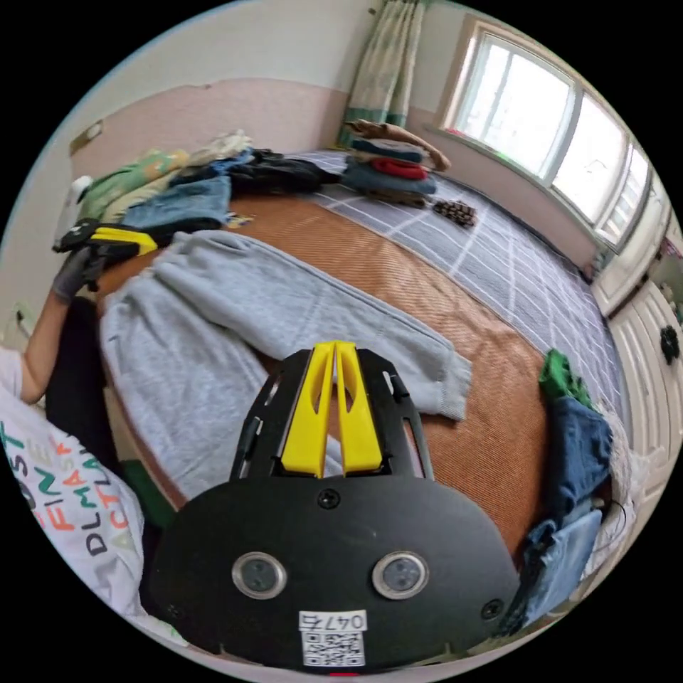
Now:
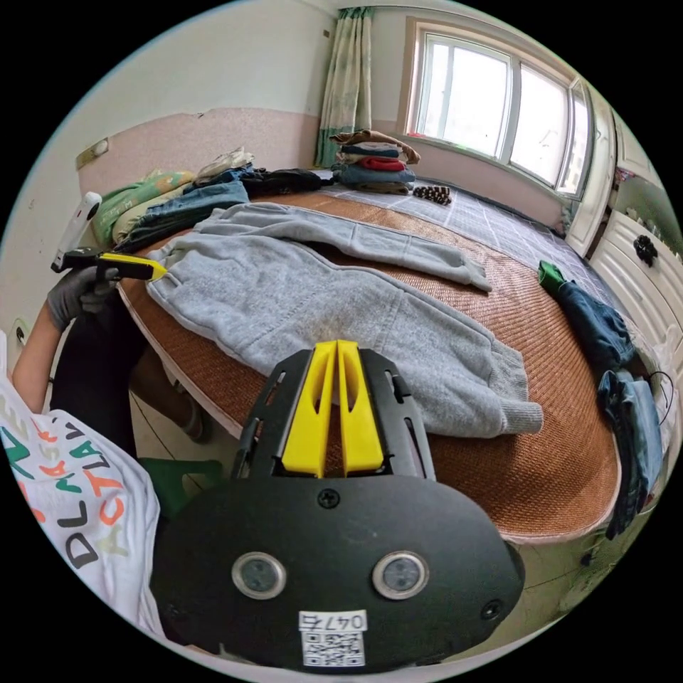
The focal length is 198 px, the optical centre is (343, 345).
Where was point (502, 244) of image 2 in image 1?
[517, 303]
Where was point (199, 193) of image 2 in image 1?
[179, 191]
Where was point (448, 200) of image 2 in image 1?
[471, 223]
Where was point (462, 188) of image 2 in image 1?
[495, 201]
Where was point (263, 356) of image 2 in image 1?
[184, 486]
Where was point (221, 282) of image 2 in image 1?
[155, 382]
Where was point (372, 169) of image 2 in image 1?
[385, 173]
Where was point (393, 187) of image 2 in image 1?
[408, 197]
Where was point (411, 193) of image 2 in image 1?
[430, 207]
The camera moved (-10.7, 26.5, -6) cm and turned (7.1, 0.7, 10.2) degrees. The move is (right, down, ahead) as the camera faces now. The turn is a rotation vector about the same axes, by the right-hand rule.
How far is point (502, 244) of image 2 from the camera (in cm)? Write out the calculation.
Match in image 1: (517, 303)
Lens distortion: too large to triangulate
Depth ≈ 66.8 cm
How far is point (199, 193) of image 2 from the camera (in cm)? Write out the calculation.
Match in image 1: (179, 191)
Lens distortion: too large to triangulate
Depth ≈ 59.6 cm
